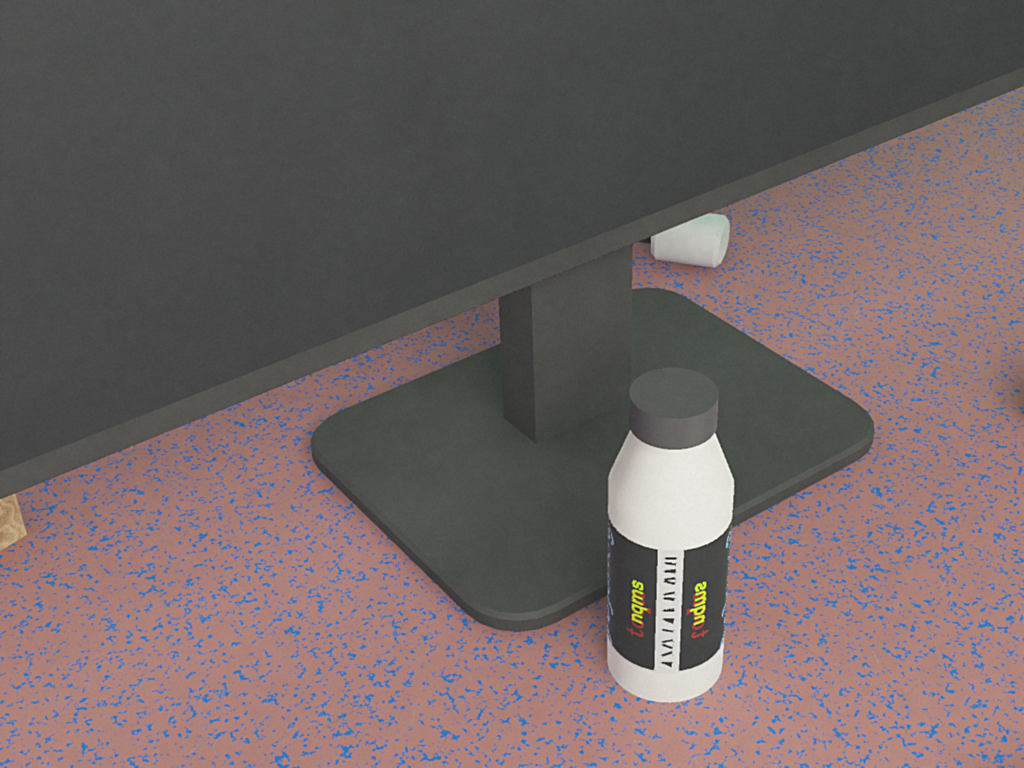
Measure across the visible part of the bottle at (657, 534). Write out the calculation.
Actual span ≈ 4.3 cm
Opposite edges: (608, 534), (730, 535)
Span in the image = √((730 - 608)² + (535 - 534)²) = 122 px
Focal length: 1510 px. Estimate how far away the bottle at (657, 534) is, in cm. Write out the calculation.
Distance from the camera = focal length × actual span / span in the image = 1510 × 4.3 / 122 = 53.2 cm
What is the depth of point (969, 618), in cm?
59.6
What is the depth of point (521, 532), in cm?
63.2
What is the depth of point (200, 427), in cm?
71.8
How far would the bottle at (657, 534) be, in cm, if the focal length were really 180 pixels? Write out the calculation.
Distance from the camera = focal length × actual span / span in the image = 180 × 4.3 / 122 = 6.3 cm
